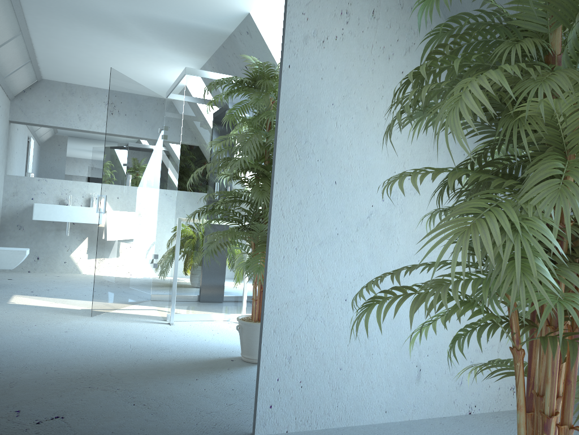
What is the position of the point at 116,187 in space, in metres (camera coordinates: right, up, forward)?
(-0.64, 0.11, 1.86)

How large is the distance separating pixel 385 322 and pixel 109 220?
1286mm

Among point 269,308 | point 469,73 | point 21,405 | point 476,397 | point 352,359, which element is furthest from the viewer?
point 476,397

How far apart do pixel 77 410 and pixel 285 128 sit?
52.7 inches

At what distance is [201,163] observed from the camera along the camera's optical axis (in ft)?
6.50

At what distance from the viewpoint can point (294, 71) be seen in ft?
6.92

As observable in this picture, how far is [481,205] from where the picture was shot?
1.01 meters

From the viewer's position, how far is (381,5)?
2268mm

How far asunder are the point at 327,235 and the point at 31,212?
1.16 m

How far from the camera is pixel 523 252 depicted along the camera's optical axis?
959 millimetres

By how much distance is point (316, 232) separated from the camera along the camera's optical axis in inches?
85.2

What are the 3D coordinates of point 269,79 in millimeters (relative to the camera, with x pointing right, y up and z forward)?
(-83, 573, 2085)

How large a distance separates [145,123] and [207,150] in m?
0.26

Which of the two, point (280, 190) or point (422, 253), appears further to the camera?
point (422, 253)

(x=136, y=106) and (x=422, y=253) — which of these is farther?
(x=422, y=253)

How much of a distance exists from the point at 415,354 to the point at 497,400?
0.59 metres

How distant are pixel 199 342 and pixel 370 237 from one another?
876 millimetres

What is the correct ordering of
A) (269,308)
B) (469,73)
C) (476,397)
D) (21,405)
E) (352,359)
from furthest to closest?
(476,397) > (352,359) > (269,308) > (21,405) > (469,73)

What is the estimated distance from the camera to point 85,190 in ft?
5.97

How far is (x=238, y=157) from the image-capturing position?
2.04 metres

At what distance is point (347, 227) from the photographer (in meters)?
2.22

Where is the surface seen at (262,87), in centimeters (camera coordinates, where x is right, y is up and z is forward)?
(-11, 54, 207)

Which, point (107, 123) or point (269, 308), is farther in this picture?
point (269, 308)
